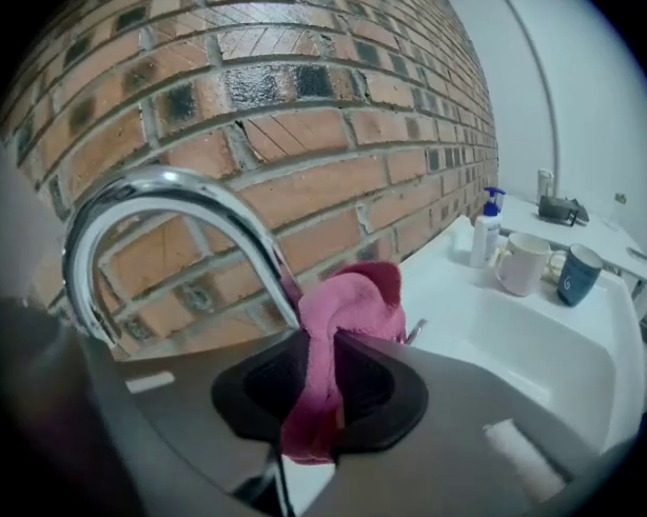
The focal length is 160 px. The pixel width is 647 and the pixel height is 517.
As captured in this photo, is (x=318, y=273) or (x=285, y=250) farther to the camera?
(x=318, y=273)

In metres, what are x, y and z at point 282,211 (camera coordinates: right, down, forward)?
(-0.042, -0.049, 0.158)

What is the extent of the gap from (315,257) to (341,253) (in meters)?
0.039

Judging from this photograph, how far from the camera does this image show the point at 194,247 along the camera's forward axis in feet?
0.419

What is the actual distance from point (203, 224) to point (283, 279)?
0.327 feet

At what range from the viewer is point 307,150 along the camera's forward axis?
0.146 metres

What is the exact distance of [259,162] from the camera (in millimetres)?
131

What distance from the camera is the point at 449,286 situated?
10.11 inches

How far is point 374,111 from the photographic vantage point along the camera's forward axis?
0.162 metres

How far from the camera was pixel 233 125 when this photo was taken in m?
0.107

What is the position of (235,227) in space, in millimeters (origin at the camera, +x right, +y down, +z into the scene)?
(-46, -16, 76)

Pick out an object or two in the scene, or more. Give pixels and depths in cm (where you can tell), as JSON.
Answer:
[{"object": "dark blue mug", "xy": [579, 273]}, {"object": "soap bottle", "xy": [486, 229]}, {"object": "cloth", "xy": [345, 316], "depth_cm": 10.2}, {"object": "white mug", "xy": [524, 262]}]

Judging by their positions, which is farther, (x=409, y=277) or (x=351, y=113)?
(x=409, y=277)

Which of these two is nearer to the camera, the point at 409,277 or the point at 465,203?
the point at 409,277

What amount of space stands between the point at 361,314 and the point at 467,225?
0.483 meters

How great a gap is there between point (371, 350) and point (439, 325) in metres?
0.220

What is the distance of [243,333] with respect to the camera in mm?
181

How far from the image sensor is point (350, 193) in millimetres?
188
